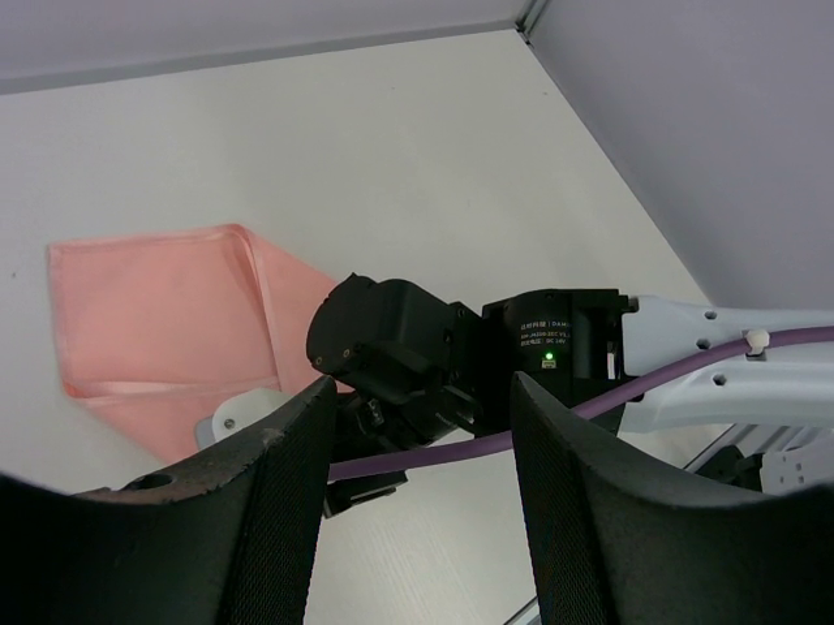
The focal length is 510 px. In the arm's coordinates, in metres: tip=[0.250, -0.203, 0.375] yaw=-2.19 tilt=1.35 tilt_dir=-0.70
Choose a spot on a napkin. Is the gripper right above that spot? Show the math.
Napkin: at (157, 320)
Going straight down, the gripper lands at: (293, 505)
Offset right in the picture ~ -0.145 m
Offset up in the picture ~ 0.160 m
Picture right, in the arm's axes = (cos(yaw), sin(yaw)) = (cos(-2.19), sin(-2.19)) = (-0.580, -0.814)
Picture up, in the arm's axes = (-sin(yaw), cos(yaw)) = (0.814, -0.580)
Move = offset right * picture right + offset up * picture up = -0.145 * (-0.580, -0.814) + 0.160 * (0.814, -0.580) = (0.214, 0.025) m
Target = tip + move = (0.250, -0.203) + (0.214, 0.025) = (0.464, -0.178) m
Length of the move = sqrt(0.214**2 + 0.025**2) = 0.215 m
Lined up (within 0.02 m)? 0.215 >= 0.02, so no
